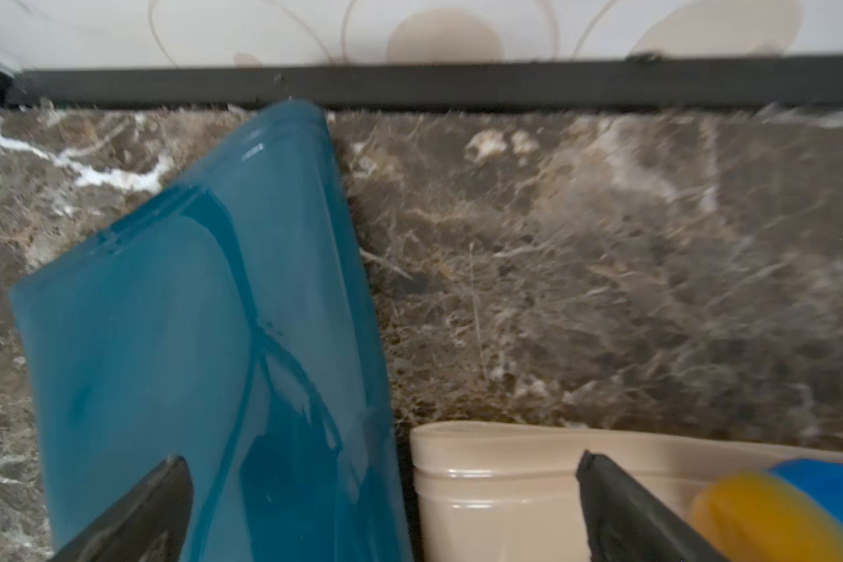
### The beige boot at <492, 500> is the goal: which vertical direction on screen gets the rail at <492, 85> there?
down

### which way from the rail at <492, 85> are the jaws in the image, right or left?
left

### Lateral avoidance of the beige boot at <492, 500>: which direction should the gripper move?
left

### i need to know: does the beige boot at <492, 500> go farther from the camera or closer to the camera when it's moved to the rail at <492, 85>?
farther

